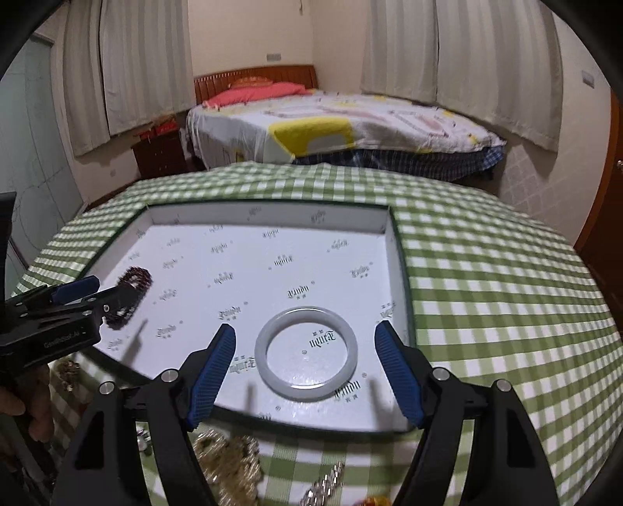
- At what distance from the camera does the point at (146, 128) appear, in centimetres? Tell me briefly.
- From the viewpoint of this photo, the point at (146, 128) is 159.3 cm away.
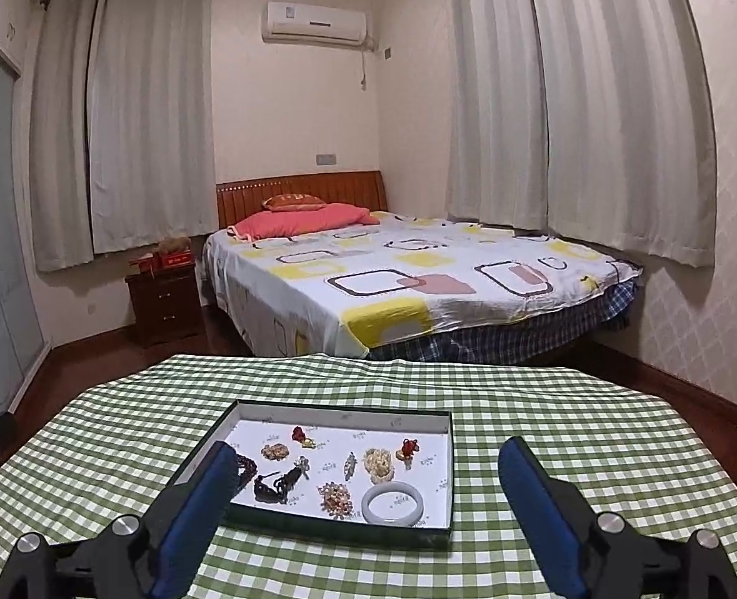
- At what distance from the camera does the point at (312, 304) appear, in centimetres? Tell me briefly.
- From the viewpoint of this photo, the point at (312, 304) is 89.7 cm away.
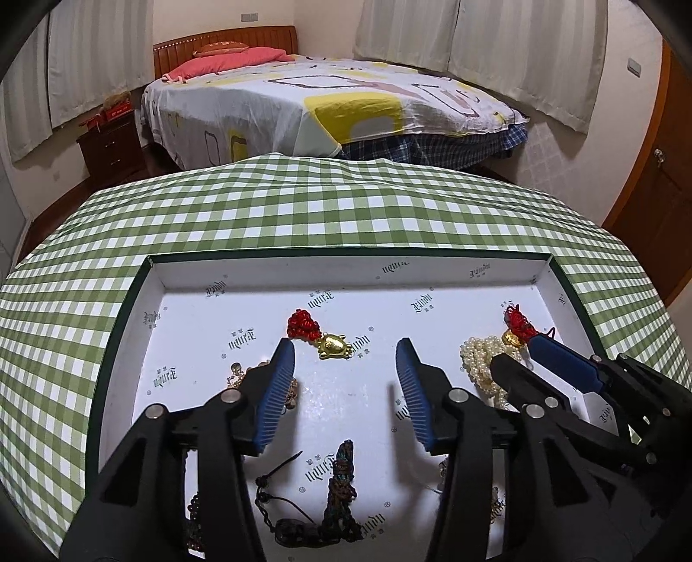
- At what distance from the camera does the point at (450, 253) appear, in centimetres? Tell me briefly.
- From the viewpoint of this photo, the point at (450, 253) is 17.3 cm away.
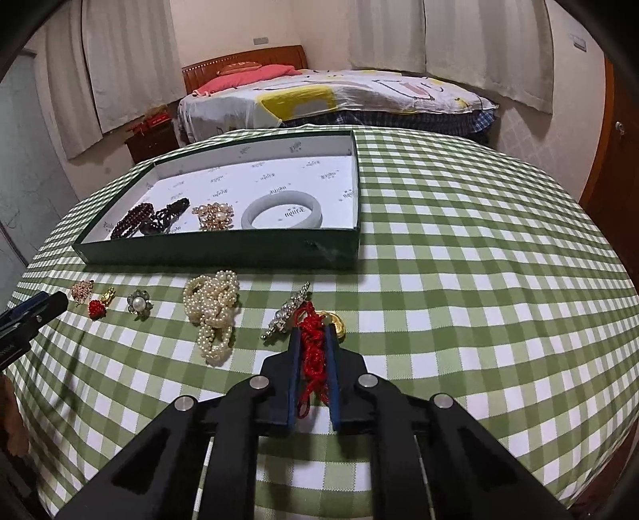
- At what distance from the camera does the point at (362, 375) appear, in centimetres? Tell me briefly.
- From the viewpoint of this photo, the point at (362, 375) is 7.8 cm away.
